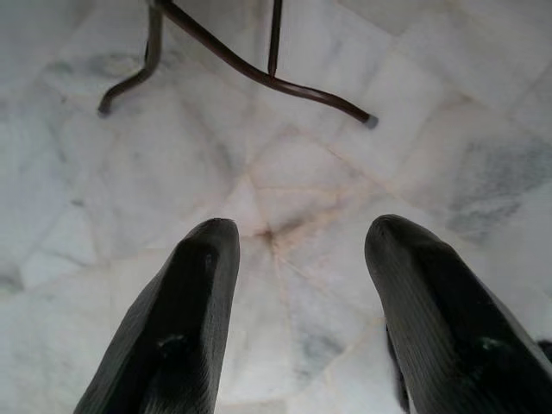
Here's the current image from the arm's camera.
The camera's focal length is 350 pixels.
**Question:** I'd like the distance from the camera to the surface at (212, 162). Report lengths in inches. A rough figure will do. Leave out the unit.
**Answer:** 32

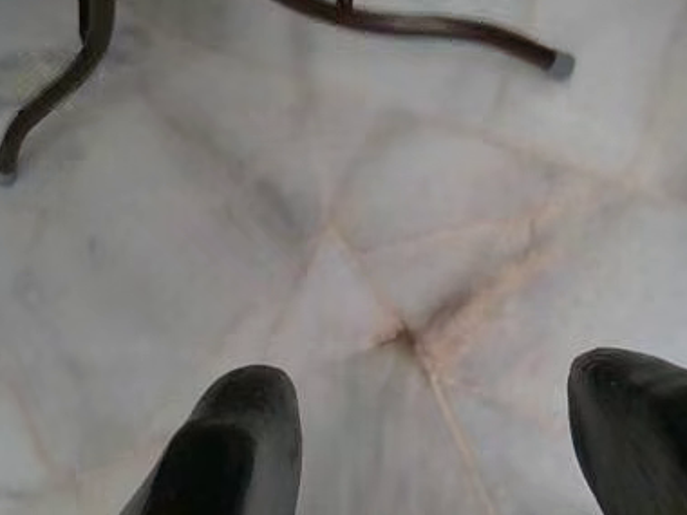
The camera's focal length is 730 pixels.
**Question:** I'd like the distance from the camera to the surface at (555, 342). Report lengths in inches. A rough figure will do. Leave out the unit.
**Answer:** 27

